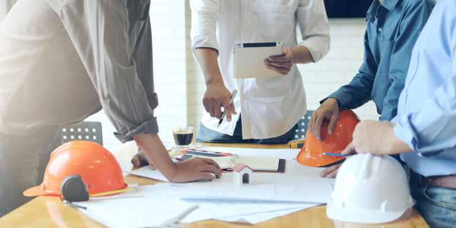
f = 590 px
the tape measure at (81, 189) len (meters): 0.21
the tape measure at (81, 189) width across (meters): 0.07
the white hard hat at (369, 190) depth from viewpoint (meters): 1.51
true length of the orange hard hat at (83, 167) (meters): 0.28
the white hard hat at (369, 190) breadth (meters): 0.21
the orange hard hat at (83, 167) to the tape measure at (81, 189) straight line (meters): 0.08
the tape measure at (81, 189) camera distance (meters): 1.64
